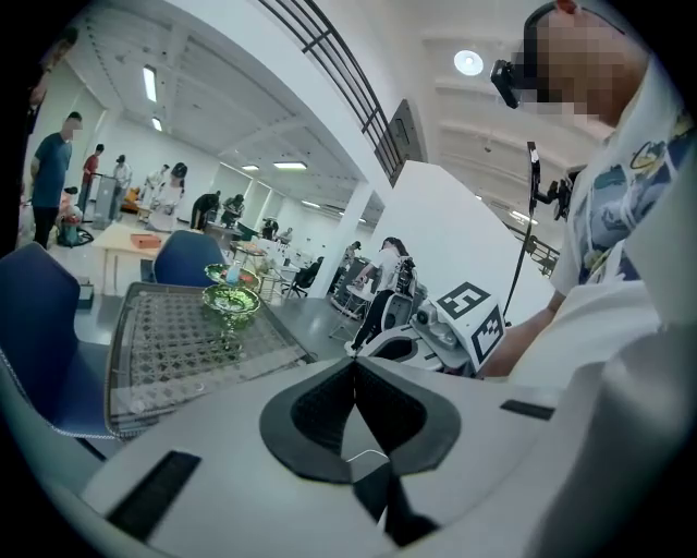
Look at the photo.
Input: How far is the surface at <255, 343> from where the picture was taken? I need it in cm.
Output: 53.2 cm
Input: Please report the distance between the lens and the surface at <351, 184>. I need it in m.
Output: 3.615 m
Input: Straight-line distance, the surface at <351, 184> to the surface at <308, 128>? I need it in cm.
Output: 174.9 cm
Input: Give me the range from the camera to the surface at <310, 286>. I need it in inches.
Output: 131.0 in
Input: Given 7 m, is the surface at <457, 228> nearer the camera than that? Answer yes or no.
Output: yes
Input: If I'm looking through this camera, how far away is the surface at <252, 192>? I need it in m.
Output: 4.439 m
